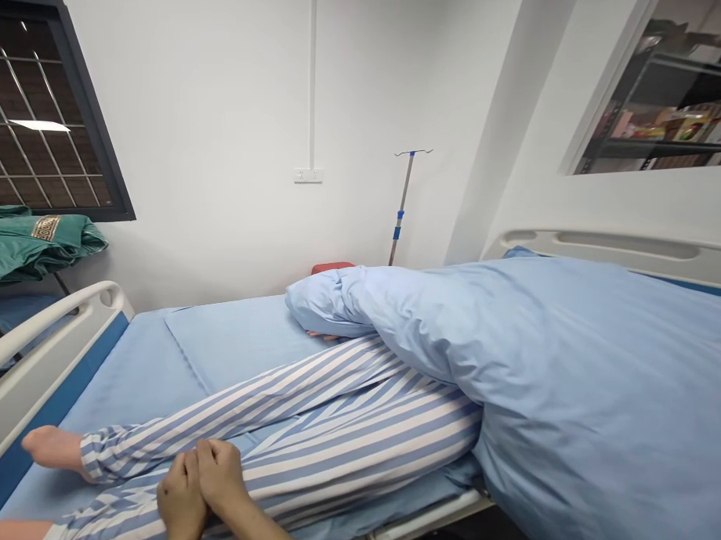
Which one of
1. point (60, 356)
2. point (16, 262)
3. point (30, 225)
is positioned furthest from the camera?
point (30, 225)

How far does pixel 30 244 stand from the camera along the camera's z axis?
1.932 feet

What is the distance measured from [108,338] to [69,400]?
25.8cm

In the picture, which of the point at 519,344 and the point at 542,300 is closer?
the point at 519,344

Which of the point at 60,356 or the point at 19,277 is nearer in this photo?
the point at 60,356

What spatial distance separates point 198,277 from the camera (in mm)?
1438

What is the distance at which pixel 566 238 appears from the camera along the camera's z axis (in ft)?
5.005

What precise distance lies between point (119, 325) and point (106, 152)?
103.8 cm

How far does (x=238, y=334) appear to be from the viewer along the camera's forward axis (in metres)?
0.791

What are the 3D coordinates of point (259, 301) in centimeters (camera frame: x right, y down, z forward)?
(-46.1, 19.6, 104.8)

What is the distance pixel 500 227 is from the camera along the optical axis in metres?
1.668

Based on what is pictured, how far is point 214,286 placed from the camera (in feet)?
4.593

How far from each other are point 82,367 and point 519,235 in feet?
6.557

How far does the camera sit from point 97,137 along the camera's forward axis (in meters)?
0.799

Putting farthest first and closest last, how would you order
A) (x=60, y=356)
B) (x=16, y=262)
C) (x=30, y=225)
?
(x=30, y=225)
(x=16, y=262)
(x=60, y=356)

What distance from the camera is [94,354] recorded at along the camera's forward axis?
52.2 centimetres

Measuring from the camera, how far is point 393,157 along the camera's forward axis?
1.463 meters

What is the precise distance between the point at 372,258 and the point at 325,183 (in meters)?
0.711

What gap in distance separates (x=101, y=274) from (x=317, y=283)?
134.1 centimetres

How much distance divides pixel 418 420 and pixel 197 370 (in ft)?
1.873

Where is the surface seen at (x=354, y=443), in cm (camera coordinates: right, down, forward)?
(-1.4, 40.0, 43.8)

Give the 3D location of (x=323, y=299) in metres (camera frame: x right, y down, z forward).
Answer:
(-0.116, 0.121, 0.741)

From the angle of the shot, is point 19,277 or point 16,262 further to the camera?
point 19,277
